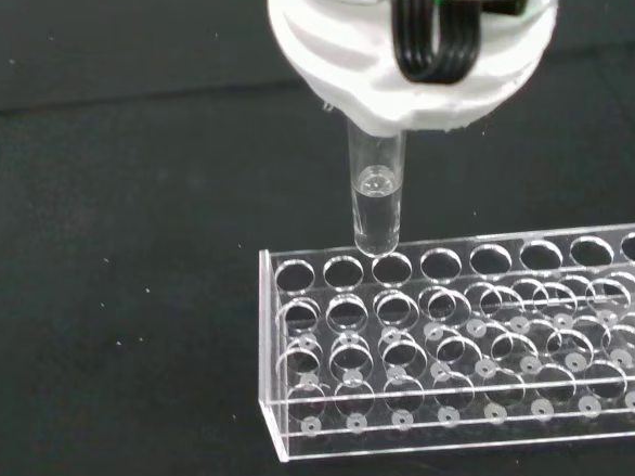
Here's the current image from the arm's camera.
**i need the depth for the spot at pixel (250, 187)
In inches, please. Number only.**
18

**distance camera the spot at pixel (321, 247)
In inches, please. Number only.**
17

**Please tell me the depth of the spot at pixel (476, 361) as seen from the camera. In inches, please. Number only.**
14

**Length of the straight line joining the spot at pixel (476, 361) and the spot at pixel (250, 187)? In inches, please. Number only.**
8

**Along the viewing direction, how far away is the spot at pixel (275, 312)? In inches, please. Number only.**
13

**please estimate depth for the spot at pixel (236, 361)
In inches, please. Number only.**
15

